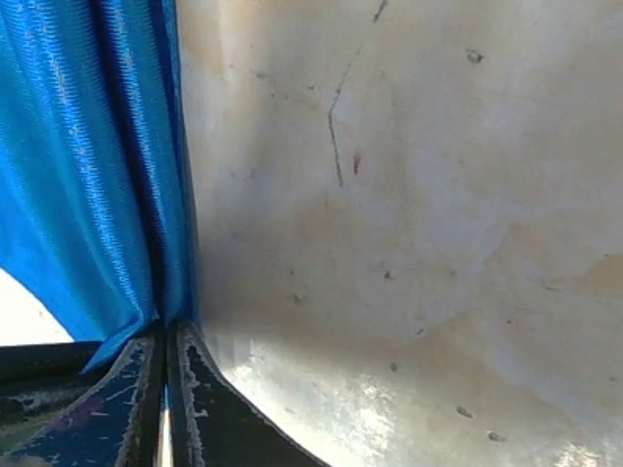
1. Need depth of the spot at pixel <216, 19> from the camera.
10.7 cm.
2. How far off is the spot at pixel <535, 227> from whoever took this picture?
9.1 cm.
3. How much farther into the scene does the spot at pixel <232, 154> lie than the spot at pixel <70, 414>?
3.1 cm.
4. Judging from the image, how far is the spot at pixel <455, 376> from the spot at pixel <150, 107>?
6.7 cm.
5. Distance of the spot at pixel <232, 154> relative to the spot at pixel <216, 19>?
2.4 cm.
